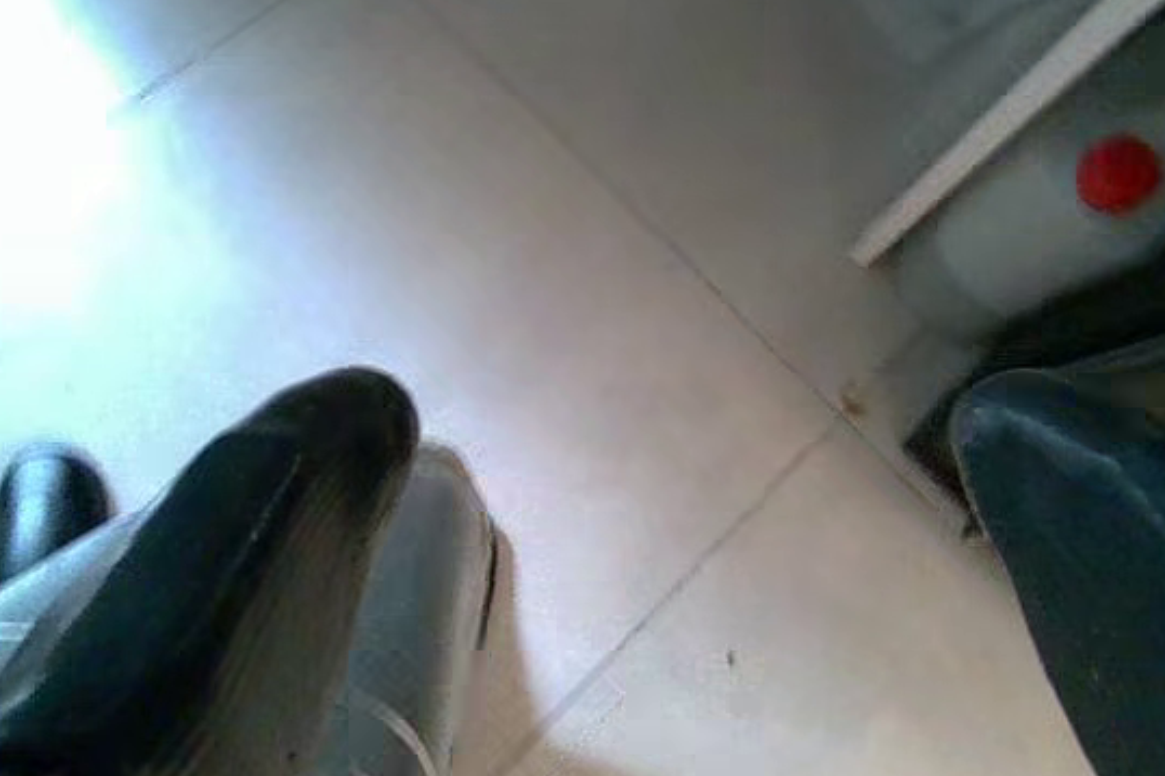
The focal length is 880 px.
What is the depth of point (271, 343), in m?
0.659
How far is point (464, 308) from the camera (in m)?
0.688
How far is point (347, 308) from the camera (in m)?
0.673
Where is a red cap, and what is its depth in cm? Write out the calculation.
Position in the image: (1111, 178)
Edge pixels: (1096, 142), (1138, 205)
Apparent size = √((1138 − 1096)² + (205 − 142)²) = 76 px
Actual size ≈ 4.4 cm
Depth = focal length × actual size / apparent size = 880 × 4.4 / 76 = 50.9 cm
